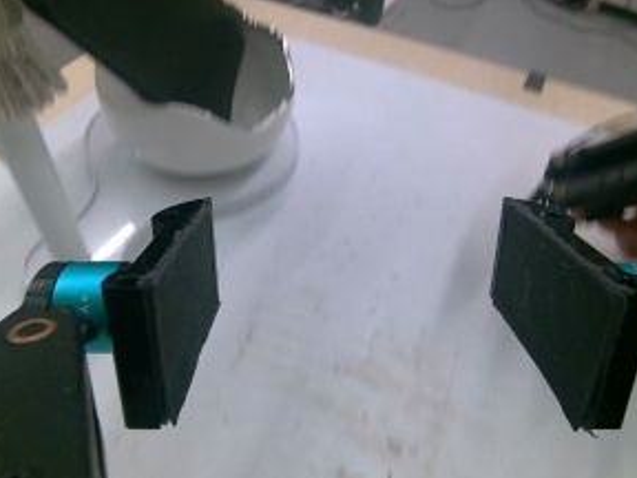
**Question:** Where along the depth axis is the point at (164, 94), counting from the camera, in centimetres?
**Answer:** 27.3

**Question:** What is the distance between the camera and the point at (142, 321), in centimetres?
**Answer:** 7.3

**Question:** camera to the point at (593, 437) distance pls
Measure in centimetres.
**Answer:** 27.0

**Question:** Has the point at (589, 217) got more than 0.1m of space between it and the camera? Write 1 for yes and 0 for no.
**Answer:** 1

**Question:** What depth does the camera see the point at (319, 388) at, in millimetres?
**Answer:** 270

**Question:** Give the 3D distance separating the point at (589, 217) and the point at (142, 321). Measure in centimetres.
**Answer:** 28.3

